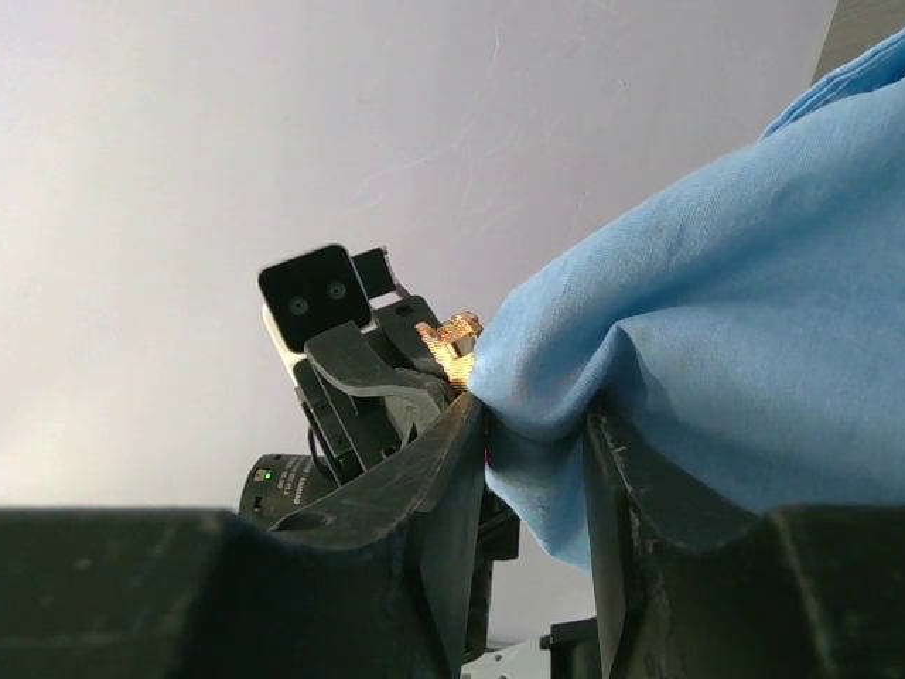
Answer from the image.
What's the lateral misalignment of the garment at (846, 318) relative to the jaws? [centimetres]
right 7.0 cm
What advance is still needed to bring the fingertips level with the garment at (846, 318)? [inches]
roughly 0.3 in
